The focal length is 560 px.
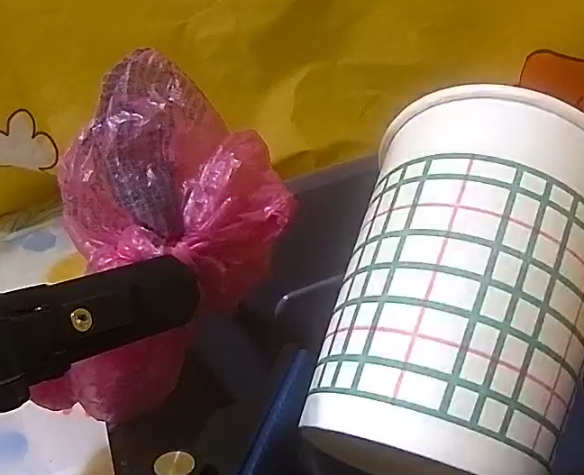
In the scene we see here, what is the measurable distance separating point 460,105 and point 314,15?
0.391 metres

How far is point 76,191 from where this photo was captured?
0.154 meters

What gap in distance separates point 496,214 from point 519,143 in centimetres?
1.7

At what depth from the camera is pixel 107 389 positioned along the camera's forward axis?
0.140 metres

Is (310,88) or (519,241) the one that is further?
(310,88)

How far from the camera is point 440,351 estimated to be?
8.9 centimetres

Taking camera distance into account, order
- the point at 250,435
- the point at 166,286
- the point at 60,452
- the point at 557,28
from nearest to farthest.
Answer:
the point at 250,435 → the point at 166,286 → the point at 60,452 → the point at 557,28

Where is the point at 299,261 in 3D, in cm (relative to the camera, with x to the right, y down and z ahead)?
(0.4, 1.3, 29.7)

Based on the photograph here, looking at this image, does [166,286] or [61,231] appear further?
[61,231]

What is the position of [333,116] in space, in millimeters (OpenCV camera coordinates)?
(36, -110, 503)

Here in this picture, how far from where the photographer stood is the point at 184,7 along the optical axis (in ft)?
1.480

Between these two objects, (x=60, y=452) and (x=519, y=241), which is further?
(x=60, y=452)

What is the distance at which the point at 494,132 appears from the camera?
0.347 feet

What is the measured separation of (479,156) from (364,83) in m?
0.415

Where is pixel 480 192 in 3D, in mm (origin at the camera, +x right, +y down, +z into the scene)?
(36, -9, 101)

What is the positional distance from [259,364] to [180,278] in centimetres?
17.0

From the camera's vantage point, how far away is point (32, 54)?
405mm

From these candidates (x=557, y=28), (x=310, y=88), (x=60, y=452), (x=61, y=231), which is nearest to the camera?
(x=60, y=452)

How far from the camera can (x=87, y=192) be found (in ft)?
0.500

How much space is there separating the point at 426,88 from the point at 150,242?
0.400 metres

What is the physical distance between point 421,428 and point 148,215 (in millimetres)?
95

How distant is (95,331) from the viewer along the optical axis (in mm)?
120

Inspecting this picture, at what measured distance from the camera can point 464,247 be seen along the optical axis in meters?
0.097
